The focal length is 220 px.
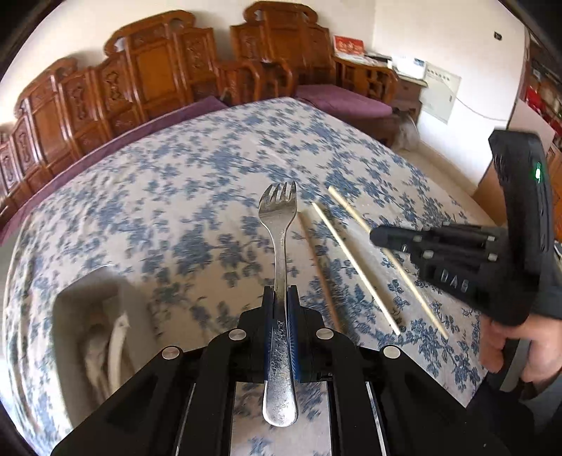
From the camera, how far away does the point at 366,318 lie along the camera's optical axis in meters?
0.193

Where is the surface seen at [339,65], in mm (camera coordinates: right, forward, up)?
(403, 1080, 1184)

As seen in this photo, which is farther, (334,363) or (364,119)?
(364,119)

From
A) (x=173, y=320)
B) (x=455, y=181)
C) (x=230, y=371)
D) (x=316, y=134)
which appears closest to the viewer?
(x=230, y=371)

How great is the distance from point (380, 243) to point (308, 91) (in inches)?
44.18

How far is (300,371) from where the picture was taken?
0.206ft

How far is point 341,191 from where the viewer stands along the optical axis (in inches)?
12.05

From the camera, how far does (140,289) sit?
0.208m

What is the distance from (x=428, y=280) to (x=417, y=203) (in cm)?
23.6

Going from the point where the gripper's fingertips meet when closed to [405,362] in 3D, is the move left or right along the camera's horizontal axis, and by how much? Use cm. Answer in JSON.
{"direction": "right", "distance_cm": 4.3}

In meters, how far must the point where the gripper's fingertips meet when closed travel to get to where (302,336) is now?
0.053

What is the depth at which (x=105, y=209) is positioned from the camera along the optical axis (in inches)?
11.63

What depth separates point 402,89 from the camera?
1.010 meters

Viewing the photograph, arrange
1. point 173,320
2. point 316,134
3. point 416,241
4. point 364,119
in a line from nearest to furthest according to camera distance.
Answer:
point 416,241, point 173,320, point 316,134, point 364,119

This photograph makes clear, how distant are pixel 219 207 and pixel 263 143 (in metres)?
0.190

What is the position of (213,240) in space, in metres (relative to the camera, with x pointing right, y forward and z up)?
(-0.081, 0.253, -0.002)

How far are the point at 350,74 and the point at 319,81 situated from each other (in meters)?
0.223

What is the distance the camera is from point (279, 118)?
48.4 centimetres

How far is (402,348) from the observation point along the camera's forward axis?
17.0cm

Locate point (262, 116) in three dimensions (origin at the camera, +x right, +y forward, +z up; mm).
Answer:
(-48, 494, 317)

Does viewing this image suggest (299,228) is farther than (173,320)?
Yes

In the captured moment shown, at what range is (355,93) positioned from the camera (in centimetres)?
101.7

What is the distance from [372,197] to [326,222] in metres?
0.097

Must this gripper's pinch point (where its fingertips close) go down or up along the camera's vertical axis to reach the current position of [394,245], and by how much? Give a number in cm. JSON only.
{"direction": "up", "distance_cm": 3.0}

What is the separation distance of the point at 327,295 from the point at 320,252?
0.172 ft

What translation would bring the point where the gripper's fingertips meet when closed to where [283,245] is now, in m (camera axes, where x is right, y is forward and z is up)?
(0.003, 0.019, 0.030)

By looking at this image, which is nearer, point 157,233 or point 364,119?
point 157,233
